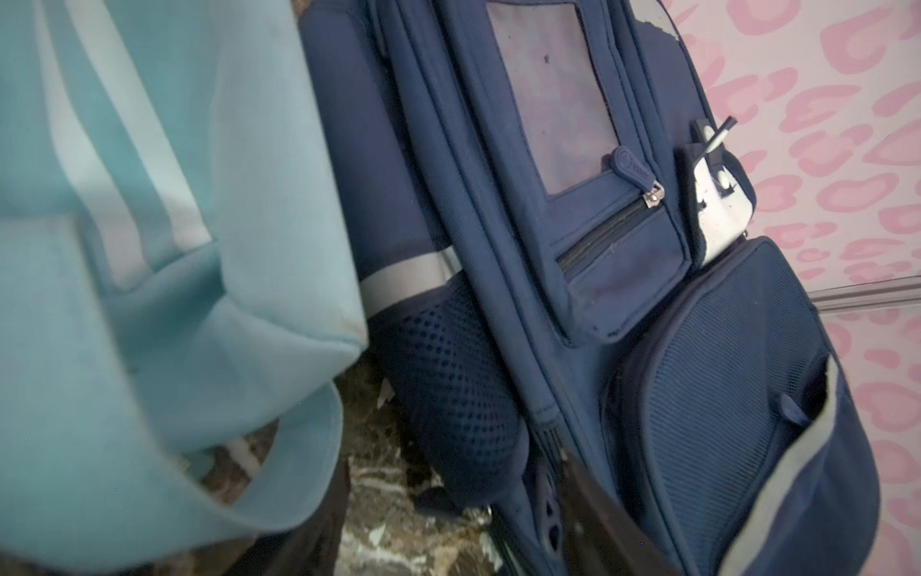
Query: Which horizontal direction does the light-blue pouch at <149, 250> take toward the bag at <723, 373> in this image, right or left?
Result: right
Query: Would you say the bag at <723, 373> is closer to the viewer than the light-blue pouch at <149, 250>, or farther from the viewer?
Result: farther
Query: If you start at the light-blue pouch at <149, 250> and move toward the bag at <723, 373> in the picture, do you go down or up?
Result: down
